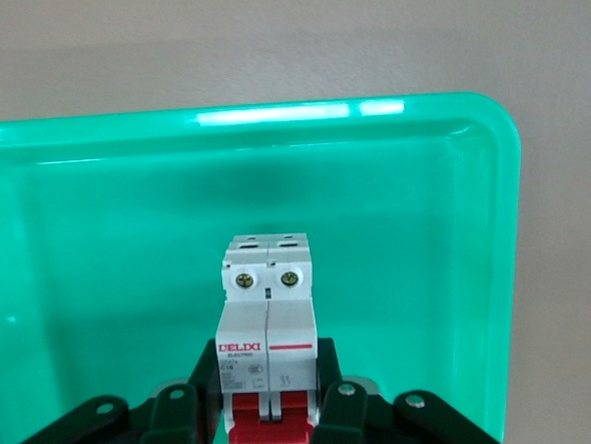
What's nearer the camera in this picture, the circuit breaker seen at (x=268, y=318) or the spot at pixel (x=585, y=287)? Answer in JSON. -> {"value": "circuit breaker seen at (x=268, y=318)"}
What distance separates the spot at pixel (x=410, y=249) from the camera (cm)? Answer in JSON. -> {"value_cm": 26.3}
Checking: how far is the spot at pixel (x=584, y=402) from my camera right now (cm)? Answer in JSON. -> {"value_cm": 29.8}
